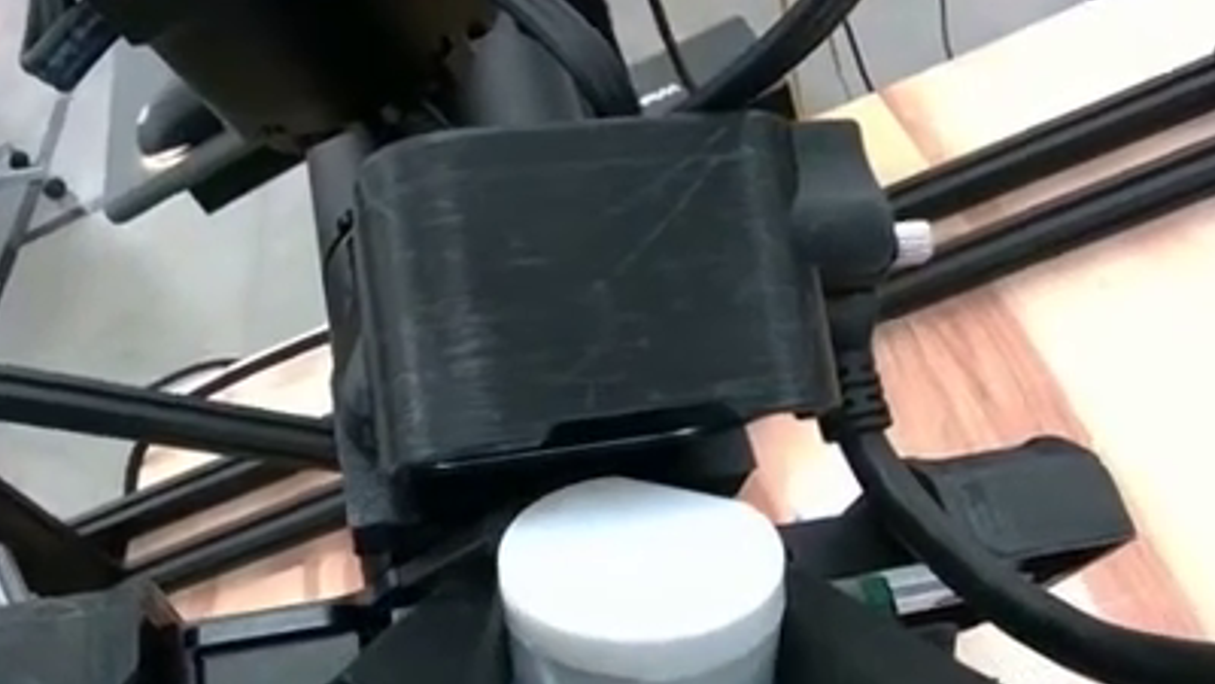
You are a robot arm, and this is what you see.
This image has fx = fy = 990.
the white cap at (639, 560) breadth = 1.0 inches
lens-to-white cap at (639, 560) distance = 3.7 inches
